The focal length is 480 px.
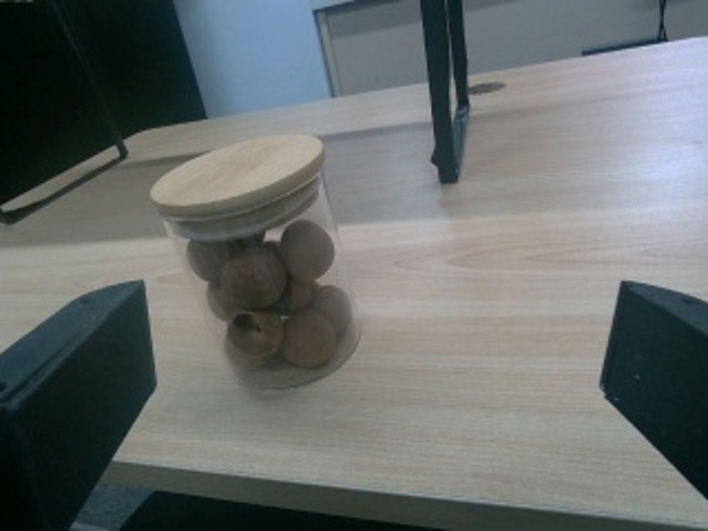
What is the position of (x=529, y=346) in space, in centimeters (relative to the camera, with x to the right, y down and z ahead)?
(6.6, 3.0, 18.4)

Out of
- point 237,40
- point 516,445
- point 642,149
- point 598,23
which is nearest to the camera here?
point 516,445

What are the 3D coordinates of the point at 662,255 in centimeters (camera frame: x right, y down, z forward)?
(13.7, -0.4, 21.9)

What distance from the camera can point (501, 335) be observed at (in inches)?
7.56

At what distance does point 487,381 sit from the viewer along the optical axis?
0.564 ft

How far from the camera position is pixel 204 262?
0.538ft

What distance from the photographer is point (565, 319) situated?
193 millimetres

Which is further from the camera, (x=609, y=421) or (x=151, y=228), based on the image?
(x=151, y=228)

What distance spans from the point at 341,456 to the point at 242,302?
0.062m

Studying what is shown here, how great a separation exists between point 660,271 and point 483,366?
0.095m

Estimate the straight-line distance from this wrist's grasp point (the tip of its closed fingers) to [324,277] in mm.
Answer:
66

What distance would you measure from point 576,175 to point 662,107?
15.1cm

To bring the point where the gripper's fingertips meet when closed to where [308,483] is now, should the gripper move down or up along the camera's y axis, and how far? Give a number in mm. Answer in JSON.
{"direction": "down", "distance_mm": 59}

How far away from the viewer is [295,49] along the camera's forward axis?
164.8cm

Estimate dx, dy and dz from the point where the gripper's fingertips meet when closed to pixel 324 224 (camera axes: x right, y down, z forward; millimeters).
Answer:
(-15, -23, 62)

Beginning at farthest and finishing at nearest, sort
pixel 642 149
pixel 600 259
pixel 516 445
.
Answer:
1. pixel 642 149
2. pixel 600 259
3. pixel 516 445

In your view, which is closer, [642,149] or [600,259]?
[600,259]

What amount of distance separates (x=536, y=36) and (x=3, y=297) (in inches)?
60.67

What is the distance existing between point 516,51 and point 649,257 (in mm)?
1456

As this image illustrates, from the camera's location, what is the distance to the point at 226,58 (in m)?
1.706

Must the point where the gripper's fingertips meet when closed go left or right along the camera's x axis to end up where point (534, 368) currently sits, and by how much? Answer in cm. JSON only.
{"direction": "right", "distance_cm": 6.0}

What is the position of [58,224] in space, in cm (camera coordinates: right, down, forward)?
(-27.3, -3.8, 43.0)

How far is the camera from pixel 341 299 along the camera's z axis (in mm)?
187

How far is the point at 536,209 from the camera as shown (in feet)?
0.917

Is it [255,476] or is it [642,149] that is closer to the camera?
[255,476]

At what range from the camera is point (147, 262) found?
1.033 feet

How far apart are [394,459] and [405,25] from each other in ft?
5.235
